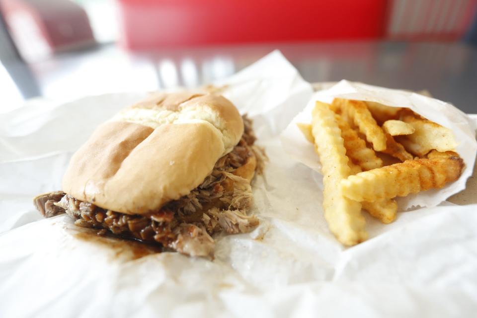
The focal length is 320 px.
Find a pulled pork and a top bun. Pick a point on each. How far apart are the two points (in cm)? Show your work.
Pulled pork: pixel (177, 213), depth ≈ 17.5 cm
Top bun: pixel (153, 152), depth ≈ 17.2 cm
Offset across the image ≈ 3.6 cm
Depth offset = 17.5 - 17.2 = 0.3 cm
Straight-line distance = √(offset across the image² + depth offset²) = √(3.6² + 0.3²) = 3.6 cm
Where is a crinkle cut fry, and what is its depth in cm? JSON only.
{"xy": [332, 176], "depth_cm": 17.6}
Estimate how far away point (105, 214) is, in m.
0.170
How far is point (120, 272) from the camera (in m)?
0.145
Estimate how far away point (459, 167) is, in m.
0.175
